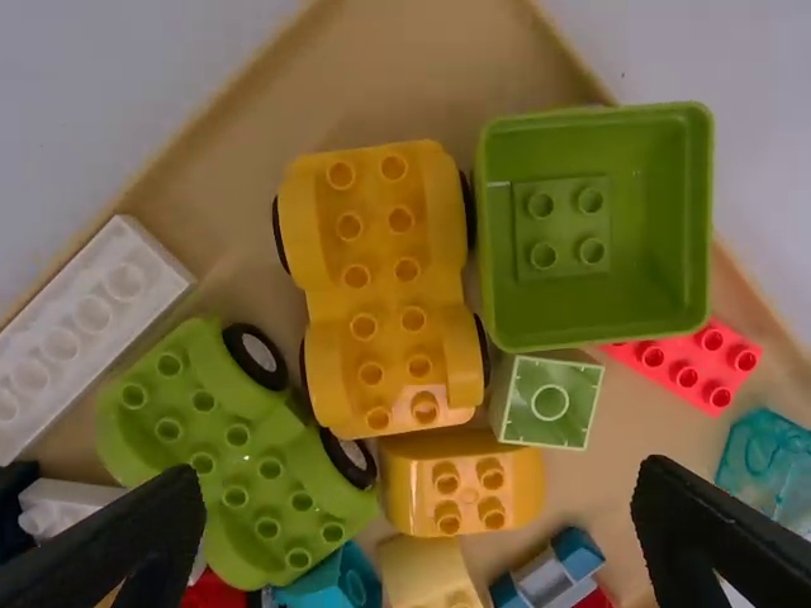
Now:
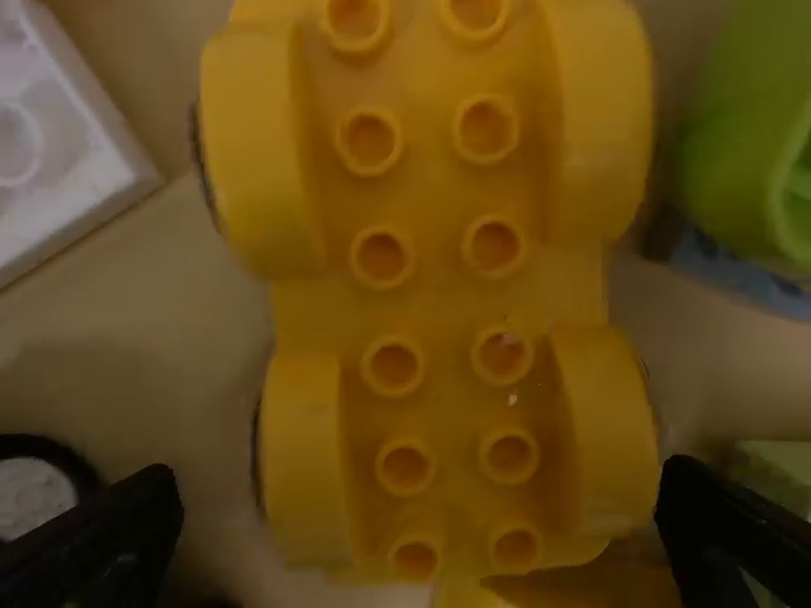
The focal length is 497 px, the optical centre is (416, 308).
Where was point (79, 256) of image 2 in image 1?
[160, 324]
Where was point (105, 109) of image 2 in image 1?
[163, 254]
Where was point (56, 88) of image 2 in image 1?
[141, 251]
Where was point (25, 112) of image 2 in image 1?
[130, 265]
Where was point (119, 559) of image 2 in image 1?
on the gripper
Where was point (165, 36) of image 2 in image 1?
[181, 208]
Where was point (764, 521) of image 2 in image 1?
on the gripper
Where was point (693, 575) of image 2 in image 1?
on the gripper
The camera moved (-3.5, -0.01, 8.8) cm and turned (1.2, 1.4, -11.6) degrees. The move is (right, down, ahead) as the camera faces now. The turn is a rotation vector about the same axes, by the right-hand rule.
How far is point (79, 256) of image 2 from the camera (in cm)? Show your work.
Match in image 1: (160, 324)
Lens distortion: small
Without the rotation = (160, 324) rotated by (-1.2, -1.4, 11.6) degrees = (146, 281)
Disparity in x = 146 − 79 = 67 px
Pixels from centre = 146 − 416 = -270 px
Depth = (focal length × move right − pixels from centre × move ahead) ÷ disparity = (497 × (-3.5) − (-270) × 8.8) ÷ 67 = (-1739.5 − (-2376)) ÷ 67 = 636.5 ÷ 67 = 9.5 cm
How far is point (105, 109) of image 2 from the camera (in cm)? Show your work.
Match in image 1: (163, 254)
Lens distortion: small
Without the rotation = (163, 254) rotated by (-1.2, -1.4, 11.6) degrees = (164, 212)
Disparity in y = 212 − 109 = 103 px
Pixels from centre = 212 − 308 = -96 px
Depth = (focal length × move down − pixels from centre × move ahead) ÷ disparity = (497 × (-0.01) − (-96) × 8.8) ÷ 103 = (-4.97 − (-844.8)) ÷ 103 = 839.83 ÷ 103 = 8.2 cm
